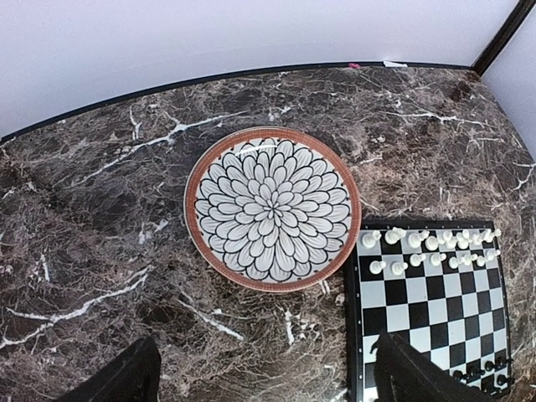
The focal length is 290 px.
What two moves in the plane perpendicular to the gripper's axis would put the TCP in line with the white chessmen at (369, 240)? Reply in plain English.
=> The alignment correction needed for the white chessmen at (369, 240) in the gripper's frame is 12.6 cm to the right and 8.8 cm down.
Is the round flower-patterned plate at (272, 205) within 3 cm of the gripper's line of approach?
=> no
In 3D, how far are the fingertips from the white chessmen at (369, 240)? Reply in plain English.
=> Roughly 26.6 cm.
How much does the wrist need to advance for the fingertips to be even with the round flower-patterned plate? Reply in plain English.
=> I'd say 25.6 cm.
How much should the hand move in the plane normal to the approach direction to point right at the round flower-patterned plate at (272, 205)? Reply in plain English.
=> Go 1.0 cm to the right and 5.9 cm down.
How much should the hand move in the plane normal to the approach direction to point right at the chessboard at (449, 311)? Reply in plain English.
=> The alignment correction needed for the chessboard at (449, 311) in the gripper's own frame is 24.3 cm to the right and 16.7 cm down.
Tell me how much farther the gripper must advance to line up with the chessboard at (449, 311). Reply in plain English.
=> Close to 15.7 cm.
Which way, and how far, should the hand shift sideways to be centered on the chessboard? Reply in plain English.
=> Estimate: 24.3 cm to the right.
